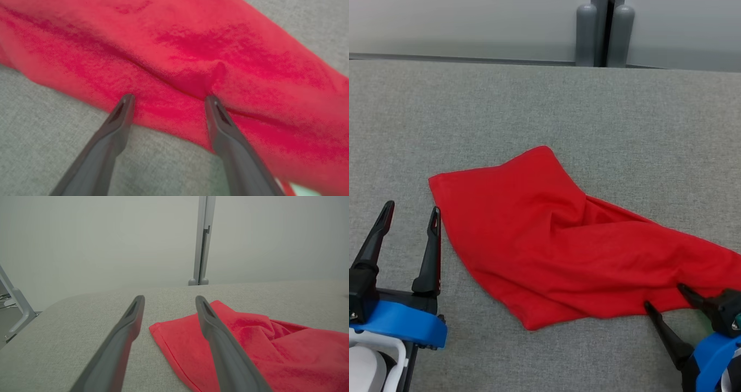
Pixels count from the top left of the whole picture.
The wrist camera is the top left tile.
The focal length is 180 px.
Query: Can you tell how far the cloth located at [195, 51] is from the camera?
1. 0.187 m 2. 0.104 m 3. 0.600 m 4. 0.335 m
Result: 2
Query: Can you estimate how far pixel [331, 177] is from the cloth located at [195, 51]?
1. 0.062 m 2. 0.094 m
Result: 2
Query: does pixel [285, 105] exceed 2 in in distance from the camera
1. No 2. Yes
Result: 2
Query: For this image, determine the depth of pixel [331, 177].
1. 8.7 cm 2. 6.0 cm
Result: 1
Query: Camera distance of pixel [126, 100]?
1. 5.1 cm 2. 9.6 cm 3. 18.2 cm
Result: 2
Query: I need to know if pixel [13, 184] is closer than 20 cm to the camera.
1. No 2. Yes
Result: 2
